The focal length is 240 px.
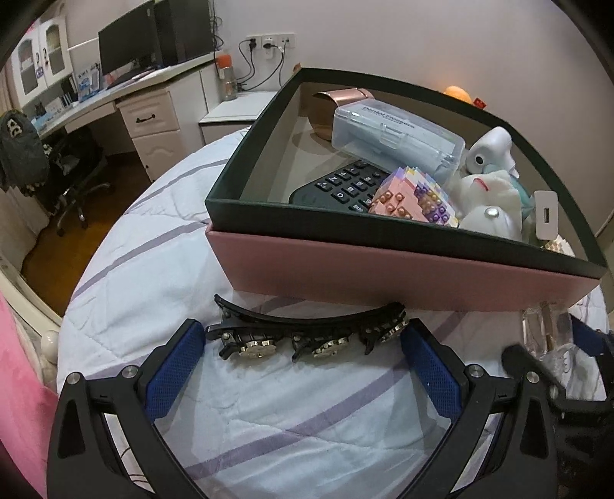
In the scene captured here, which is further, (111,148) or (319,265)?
(111,148)

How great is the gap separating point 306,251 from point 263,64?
1314 mm

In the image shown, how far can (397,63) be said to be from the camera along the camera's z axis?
824 millimetres

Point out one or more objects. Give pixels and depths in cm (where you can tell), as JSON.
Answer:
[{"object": "monitor", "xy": [127, 42]}, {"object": "office chair", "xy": [73, 169]}, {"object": "black hair clip", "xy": [307, 330], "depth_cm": 9.8}, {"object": "calculator", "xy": [345, 184], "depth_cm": 13.5}, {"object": "pink box", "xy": [384, 269], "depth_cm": 8.2}, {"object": "flosser case", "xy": [395, 134], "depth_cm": 12.7}]

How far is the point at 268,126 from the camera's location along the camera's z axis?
0.127m

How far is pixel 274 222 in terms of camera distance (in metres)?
0.075

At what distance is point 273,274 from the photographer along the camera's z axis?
0.096 metres

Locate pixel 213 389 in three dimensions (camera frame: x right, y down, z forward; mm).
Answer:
(-39, 60, 86)

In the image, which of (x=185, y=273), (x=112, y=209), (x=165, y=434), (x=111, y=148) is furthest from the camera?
(x=111, y=148)

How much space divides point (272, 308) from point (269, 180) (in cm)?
8.0

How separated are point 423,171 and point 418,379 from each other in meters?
0.118

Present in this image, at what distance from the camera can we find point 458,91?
0.714 metres

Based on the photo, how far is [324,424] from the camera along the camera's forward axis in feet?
0.261

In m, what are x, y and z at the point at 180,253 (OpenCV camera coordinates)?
(-0.071, 0.000, 0.127)

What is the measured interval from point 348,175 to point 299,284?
79 mm

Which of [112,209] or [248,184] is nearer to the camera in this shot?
[248,184]

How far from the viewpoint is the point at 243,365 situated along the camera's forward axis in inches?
3.71

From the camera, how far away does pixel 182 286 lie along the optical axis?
115 mm
